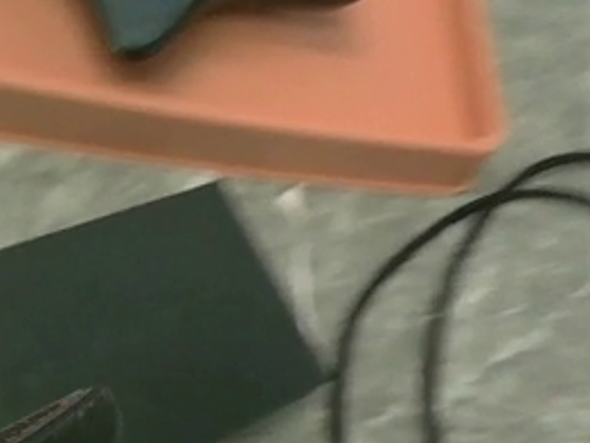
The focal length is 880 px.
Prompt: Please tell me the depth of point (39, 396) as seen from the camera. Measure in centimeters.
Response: 31.9 centimeters

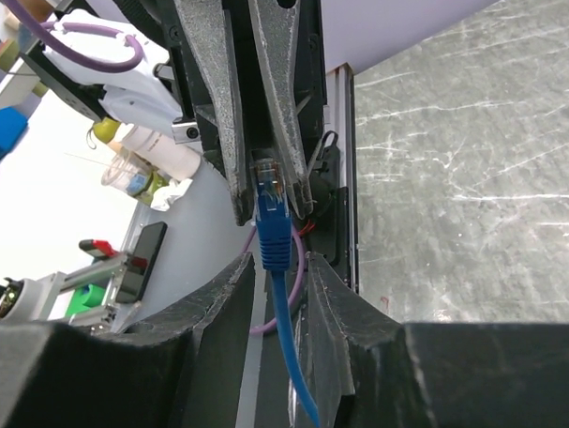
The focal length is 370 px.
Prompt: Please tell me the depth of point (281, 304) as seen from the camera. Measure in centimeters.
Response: 14.9 centimeters

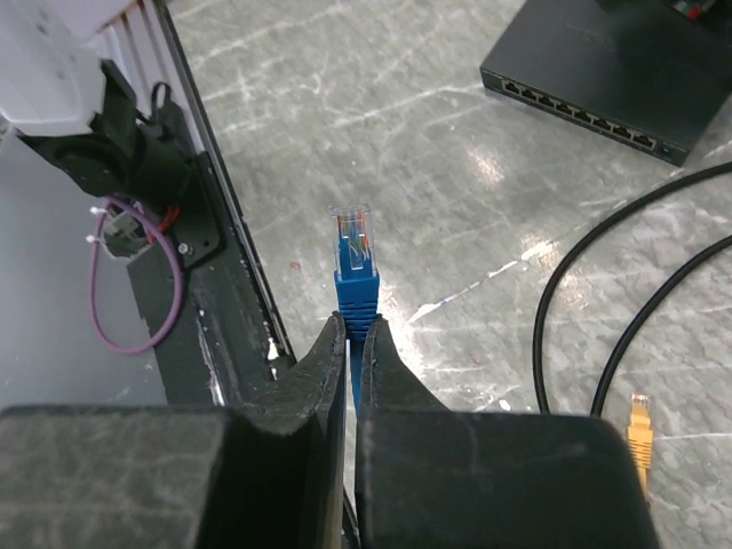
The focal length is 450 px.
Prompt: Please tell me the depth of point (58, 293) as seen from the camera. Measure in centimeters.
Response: 49.5 centimeters

